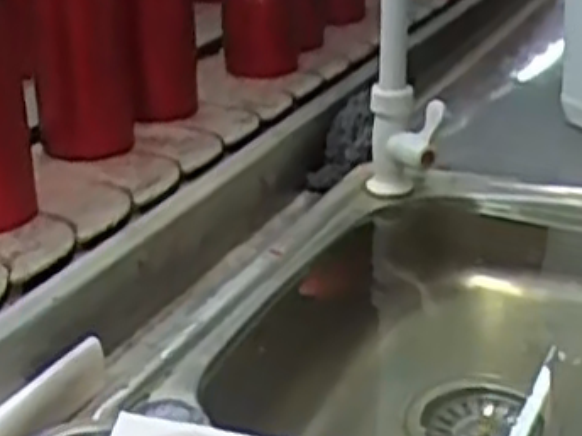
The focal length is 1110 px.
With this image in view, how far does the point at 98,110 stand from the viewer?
39.95 inches

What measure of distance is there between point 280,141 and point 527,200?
9.12 inches

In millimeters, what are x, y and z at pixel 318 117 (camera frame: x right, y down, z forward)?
(27, -95, 1055)

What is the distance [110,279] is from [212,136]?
32.9 cm

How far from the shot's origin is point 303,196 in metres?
1.056

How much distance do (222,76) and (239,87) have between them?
2.7 cm

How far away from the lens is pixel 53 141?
1.038 metres

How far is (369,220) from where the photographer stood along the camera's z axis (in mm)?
916

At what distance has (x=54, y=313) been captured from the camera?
0.704 m

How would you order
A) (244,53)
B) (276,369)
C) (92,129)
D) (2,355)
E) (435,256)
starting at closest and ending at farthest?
(2,355)
(276,369)
(435,256)
(92,129)
(244,53)

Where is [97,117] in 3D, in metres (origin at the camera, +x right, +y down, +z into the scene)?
(-0.175, -0.091, 1.017)

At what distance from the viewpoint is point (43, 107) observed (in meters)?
1.015

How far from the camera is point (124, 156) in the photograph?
41.24 inches

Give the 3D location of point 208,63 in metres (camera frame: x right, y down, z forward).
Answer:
(-0.089, -0.168, 1.219)

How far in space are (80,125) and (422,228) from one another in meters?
0.332

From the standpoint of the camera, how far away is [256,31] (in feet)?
4.014

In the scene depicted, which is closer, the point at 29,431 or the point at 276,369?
the point at 29,431

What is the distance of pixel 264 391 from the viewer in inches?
28.44

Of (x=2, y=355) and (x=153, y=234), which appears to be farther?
(x=153, y=234)

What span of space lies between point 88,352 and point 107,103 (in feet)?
1.316

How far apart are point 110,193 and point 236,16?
1.276 ft

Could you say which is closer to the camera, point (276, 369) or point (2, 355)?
point (2, 355)

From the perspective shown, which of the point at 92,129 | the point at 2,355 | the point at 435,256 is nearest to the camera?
the point at 2,355
